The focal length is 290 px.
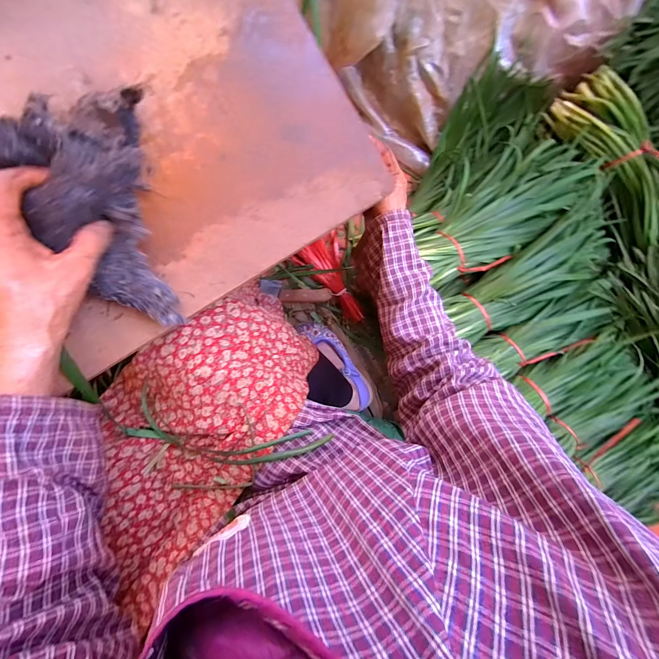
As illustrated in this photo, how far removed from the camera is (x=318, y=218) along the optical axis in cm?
30.8

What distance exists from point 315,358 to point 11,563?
367mm

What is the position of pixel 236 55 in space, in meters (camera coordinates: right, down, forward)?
(-0.093, -0.276, 0.294)

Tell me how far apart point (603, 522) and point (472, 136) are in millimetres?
725

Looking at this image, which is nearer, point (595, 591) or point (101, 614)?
point (595, 591)

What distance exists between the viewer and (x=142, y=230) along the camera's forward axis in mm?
270

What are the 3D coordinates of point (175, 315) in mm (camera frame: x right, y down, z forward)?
(-149, -13, 283)

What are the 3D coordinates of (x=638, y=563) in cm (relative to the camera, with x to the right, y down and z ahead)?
(14.3, 10.8, 13.5)

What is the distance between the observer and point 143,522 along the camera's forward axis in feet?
1.111

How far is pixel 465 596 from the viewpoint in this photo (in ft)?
0.474

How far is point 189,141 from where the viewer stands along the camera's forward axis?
0.291 m

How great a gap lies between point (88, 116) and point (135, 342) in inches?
7.85

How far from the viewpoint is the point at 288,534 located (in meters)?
0.215

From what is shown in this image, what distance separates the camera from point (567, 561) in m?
0.150

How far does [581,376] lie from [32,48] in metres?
0.850

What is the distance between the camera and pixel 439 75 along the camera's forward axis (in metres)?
0.585

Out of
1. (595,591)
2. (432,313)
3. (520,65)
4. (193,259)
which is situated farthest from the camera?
(520,65)

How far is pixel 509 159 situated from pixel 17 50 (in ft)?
2.170

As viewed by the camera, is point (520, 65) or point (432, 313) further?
point (520, 65)

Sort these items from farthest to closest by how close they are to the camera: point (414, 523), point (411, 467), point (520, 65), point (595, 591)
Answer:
1. point (520, 65)
2. point (411, 467)
3. point (414, 523)
4. point (595, 591)

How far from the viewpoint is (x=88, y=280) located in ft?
0.790

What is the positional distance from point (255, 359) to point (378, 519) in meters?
0.234

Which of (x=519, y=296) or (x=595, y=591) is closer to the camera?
(x=595, y=591)
